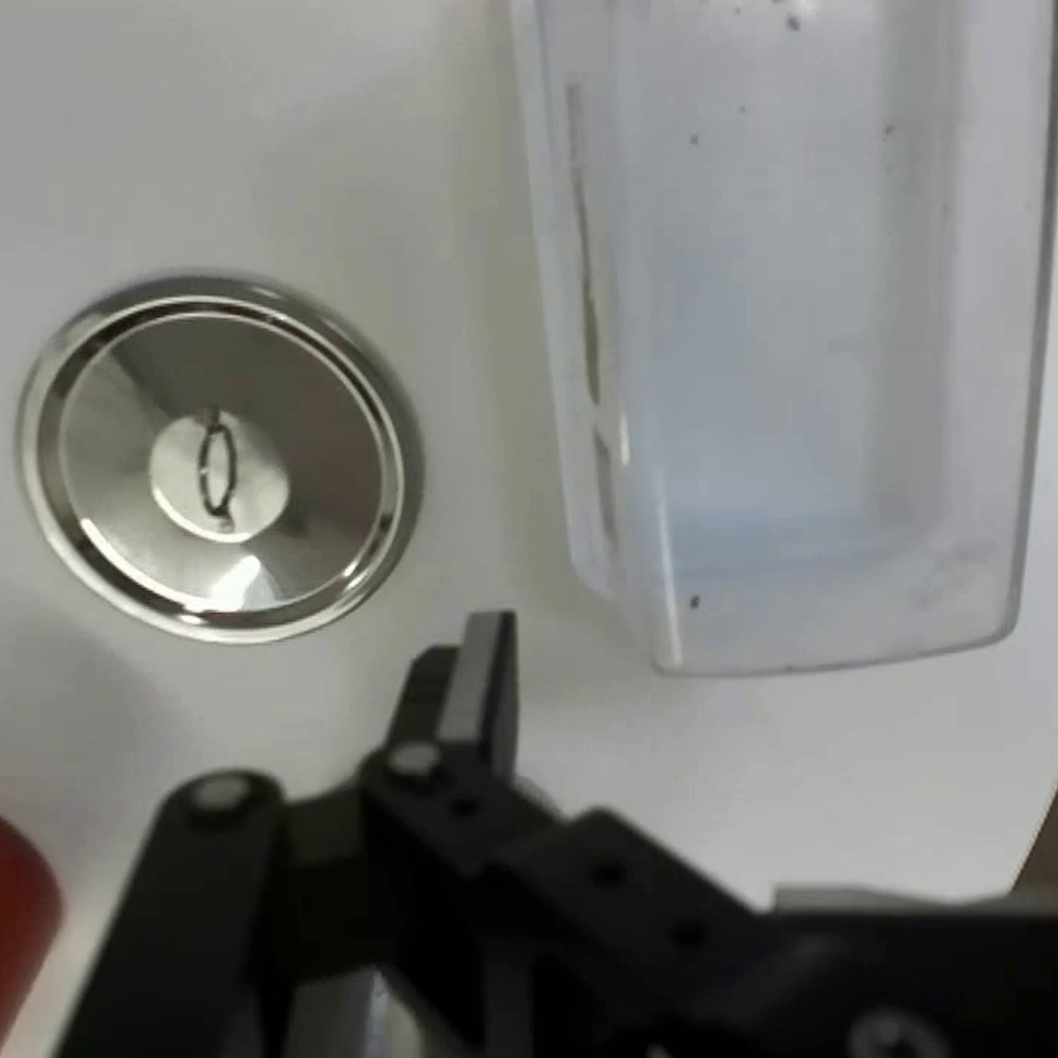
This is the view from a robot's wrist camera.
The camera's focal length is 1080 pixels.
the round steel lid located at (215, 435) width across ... 10 cm.
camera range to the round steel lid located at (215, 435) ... 27 cm.
